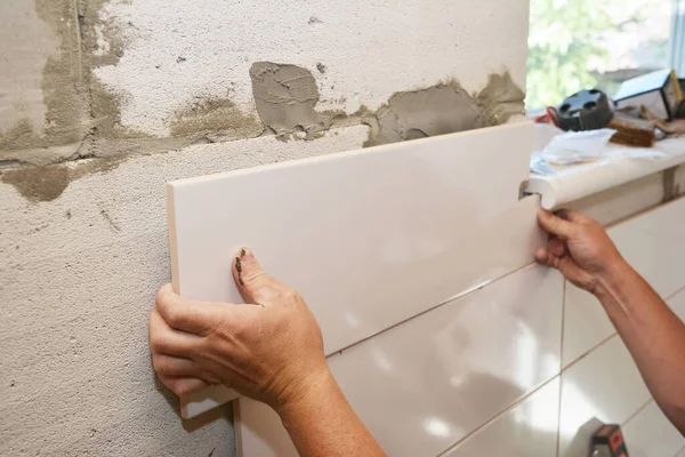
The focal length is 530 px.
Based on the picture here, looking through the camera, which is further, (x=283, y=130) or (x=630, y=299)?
(x=630, y=299)

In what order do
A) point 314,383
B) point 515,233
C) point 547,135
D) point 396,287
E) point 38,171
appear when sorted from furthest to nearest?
point 547,135, point 515,233, point 396,287, point 314,383, point 38,171

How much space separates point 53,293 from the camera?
50cm

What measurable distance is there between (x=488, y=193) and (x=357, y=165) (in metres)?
0.28

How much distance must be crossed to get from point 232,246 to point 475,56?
0.53 meters

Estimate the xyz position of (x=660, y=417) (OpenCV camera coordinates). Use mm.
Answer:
(857, 510, 1429)

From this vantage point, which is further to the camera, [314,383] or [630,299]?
[630,299]

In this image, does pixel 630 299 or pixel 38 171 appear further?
pixel 630 299

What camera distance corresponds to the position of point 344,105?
701 mm

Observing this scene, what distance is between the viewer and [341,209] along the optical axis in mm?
649

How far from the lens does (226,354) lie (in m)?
0.53

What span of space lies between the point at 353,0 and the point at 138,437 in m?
0.58

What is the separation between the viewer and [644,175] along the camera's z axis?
1118 millimetres

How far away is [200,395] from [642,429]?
1268 mm

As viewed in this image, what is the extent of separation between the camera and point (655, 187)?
4.26ft

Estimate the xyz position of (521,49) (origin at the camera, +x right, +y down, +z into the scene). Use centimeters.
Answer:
(31, -31, 93)

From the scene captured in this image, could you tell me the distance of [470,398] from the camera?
35.5 inches

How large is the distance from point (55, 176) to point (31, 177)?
20mm

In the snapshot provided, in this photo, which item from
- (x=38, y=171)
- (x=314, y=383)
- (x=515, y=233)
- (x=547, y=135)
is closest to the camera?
(x=38, y=171)

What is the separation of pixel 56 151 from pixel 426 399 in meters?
0.62

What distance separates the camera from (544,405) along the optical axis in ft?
3.51

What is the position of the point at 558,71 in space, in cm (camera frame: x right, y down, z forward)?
(64, -46, 156)

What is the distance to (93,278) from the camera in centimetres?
52
